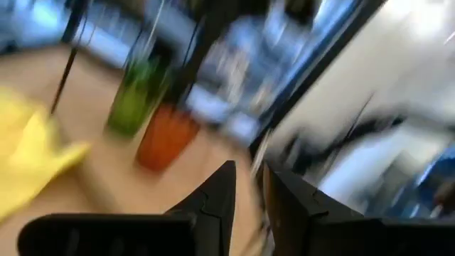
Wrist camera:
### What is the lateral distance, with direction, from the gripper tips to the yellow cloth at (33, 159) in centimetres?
28.0 cm to the left

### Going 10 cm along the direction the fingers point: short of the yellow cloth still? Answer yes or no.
Yes

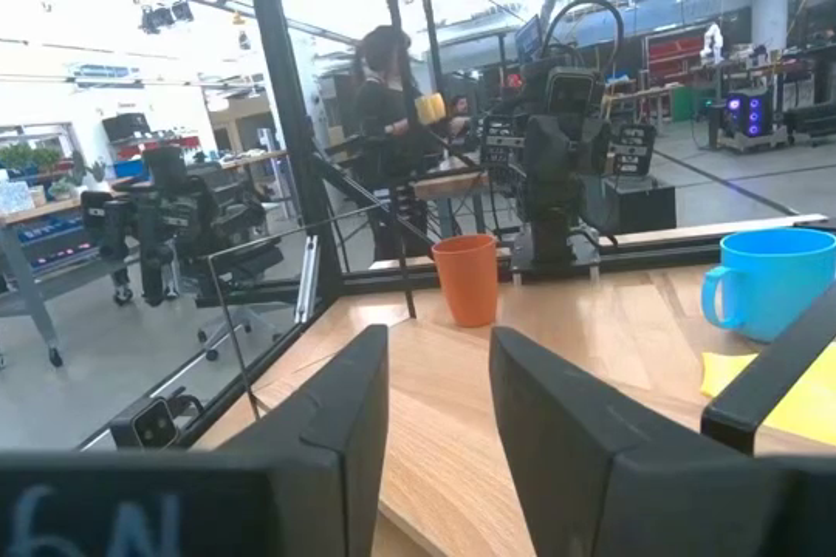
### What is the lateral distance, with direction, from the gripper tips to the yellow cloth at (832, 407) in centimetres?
27.2 cm to the right

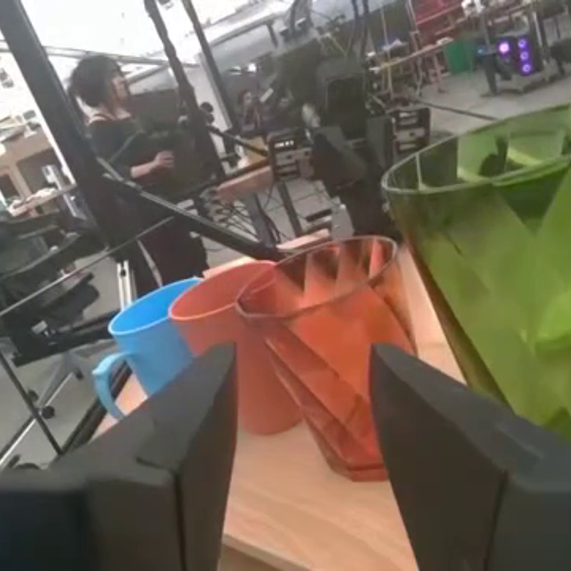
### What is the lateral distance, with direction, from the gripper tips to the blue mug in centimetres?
8.8 cm to the left

